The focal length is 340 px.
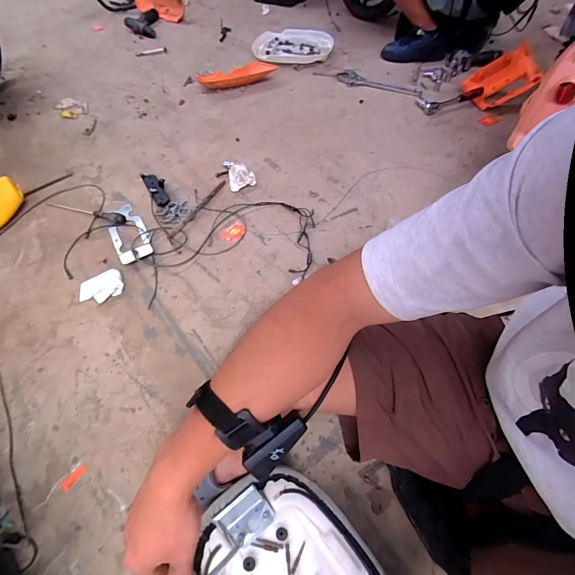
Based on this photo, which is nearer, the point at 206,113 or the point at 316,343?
the point at 316,343

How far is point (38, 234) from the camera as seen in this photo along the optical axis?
1034mm

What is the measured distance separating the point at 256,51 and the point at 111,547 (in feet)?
6.038

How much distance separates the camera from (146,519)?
11.59 inches

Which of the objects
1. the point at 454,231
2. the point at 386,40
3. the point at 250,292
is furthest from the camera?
the point at 386,40

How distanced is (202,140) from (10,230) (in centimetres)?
68.6

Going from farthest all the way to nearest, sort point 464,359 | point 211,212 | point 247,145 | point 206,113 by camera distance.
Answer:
point 206,113 > point 247,145 > point 211,212 > point 464,359

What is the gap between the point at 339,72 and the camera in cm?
151.2

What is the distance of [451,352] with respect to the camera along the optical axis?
390mm

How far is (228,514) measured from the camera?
0.585m

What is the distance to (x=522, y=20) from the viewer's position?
1406 millimetres

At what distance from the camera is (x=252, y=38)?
5.744 ft

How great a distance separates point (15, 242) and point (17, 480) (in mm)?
673

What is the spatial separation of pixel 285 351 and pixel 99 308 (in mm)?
781

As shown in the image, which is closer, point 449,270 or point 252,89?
point 449,270

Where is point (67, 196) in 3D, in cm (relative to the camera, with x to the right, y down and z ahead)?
(-71.6, -29.4, 111.4)

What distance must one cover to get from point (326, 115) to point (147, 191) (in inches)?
29.37

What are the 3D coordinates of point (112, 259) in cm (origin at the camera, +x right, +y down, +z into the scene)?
(-50.2, -8.0, 98.1)

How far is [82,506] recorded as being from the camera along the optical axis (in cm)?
66.9

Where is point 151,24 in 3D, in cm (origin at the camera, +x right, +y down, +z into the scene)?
(-68.3, -132.6, 173.4)

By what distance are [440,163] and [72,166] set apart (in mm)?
1275

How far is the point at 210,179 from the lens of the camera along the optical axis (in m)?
1.132

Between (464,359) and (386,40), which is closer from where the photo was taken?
(464,359)
